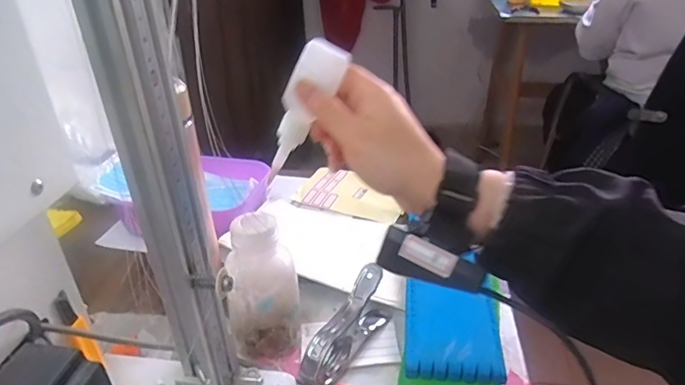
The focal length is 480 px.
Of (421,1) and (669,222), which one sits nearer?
(669,222)

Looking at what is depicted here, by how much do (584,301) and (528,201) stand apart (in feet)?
0.236

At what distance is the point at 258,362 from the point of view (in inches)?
17.03

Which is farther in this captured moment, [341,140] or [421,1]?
[421,1]

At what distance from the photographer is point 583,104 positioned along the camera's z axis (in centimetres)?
131.5

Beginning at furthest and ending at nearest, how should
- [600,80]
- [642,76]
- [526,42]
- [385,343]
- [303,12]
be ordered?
[303,12], [526,42], [600,80], [642,76], [385,343]

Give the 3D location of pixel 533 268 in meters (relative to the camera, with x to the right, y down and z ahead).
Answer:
(0.124, 0.049, 0.312)

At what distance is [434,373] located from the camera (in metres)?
0.392

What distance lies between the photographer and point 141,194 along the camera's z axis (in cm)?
26.7

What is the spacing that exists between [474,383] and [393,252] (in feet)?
0.492

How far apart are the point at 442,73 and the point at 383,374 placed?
1.668m

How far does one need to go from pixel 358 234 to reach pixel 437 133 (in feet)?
5.562

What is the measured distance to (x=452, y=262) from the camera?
1.011 ft

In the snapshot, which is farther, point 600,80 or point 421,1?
point 421,1

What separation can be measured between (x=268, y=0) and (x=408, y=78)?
2.280ft

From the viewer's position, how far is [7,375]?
28.2 cm

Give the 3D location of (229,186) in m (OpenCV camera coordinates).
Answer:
(-0.149, -0.007, 0.631)

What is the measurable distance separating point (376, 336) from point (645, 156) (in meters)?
1.042

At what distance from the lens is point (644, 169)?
1.216m

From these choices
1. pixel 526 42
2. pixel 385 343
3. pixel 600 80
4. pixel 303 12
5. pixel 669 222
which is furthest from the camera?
pixel 303 12

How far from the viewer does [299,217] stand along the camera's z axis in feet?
2.021

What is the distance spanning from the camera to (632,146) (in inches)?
45.65

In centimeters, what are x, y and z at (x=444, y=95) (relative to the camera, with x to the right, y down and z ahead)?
(42.6, -40.5, 200.3)
